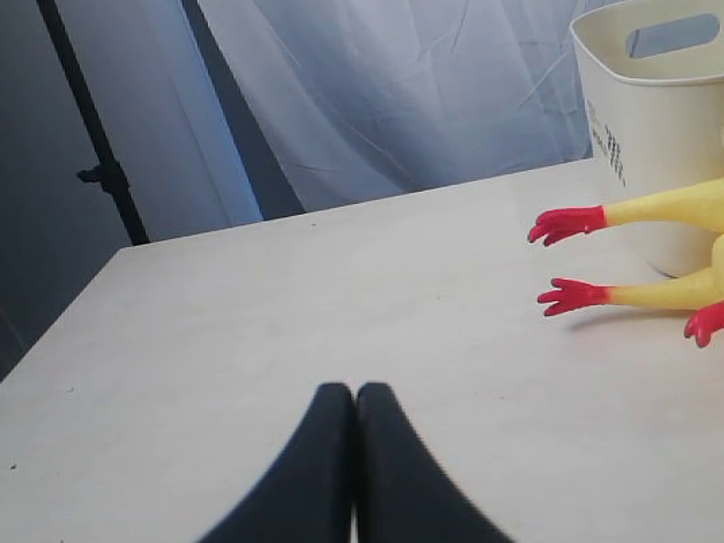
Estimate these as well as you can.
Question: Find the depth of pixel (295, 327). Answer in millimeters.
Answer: 531 mm.

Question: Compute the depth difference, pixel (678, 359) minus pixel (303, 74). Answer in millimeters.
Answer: -478 mm.

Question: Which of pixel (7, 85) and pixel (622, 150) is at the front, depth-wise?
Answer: Pixel (622, 150).

